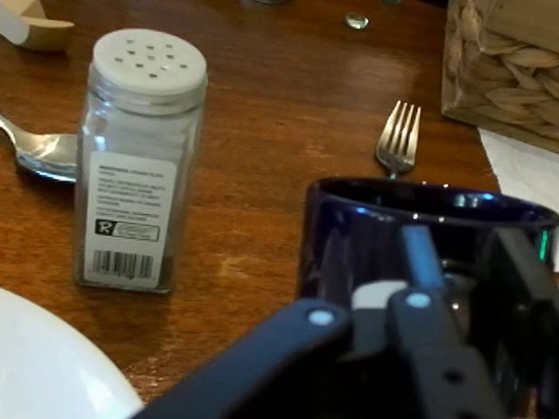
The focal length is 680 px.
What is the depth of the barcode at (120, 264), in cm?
26.8
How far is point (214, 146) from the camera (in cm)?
38.8
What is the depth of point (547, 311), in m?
0.126
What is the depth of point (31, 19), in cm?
39.1
